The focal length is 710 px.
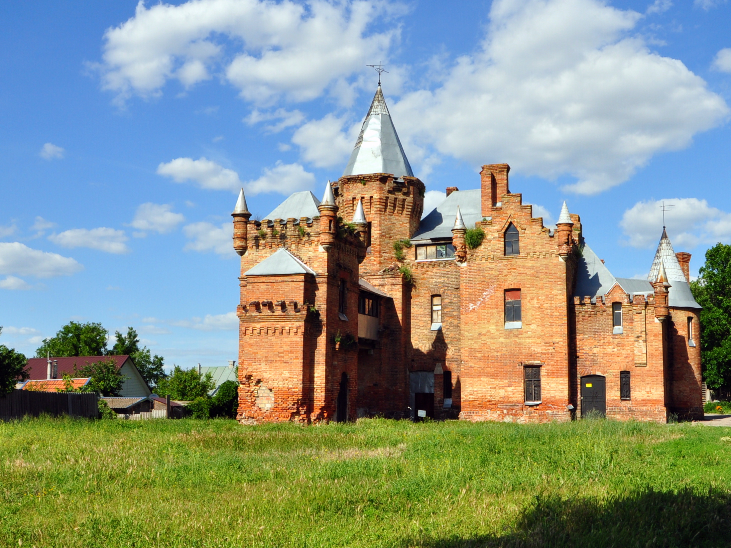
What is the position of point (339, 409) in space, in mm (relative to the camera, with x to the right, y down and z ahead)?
(-1116, 5969, 31058)

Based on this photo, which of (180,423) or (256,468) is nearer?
(256,468)

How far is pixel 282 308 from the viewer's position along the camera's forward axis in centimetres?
2896

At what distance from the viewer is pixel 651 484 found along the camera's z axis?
11.3 metres

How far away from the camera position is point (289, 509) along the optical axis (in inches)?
375

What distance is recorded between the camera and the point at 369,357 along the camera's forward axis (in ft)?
114

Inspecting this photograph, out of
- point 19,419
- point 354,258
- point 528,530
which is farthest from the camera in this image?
point 354,258

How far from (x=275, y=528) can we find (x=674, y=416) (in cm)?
2998

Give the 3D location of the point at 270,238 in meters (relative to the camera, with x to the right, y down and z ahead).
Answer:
(-4.28, -1.60, 32.41)

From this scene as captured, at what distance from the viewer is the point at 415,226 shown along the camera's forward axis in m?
38.8

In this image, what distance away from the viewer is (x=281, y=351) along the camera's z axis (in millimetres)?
28875

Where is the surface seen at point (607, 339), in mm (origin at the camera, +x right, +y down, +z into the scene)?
(12034, 3277, 34191)

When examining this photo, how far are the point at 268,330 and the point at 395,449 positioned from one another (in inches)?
521

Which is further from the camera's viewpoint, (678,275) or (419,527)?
(678,275)

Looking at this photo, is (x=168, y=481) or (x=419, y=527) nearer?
(x=419, y=527)

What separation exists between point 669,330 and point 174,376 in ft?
120

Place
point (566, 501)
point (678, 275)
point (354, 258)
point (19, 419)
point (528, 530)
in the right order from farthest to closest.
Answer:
point (678, 275)
point (354, 258)
point (19, 419)
point (566, 501)
point (528, 530)

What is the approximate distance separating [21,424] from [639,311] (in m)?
26.8

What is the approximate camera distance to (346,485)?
11096 mm

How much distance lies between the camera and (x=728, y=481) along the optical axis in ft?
39.7

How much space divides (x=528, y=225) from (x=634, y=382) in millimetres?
9276

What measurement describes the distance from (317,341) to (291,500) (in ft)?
63.9

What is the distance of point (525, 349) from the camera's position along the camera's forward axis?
109 ft
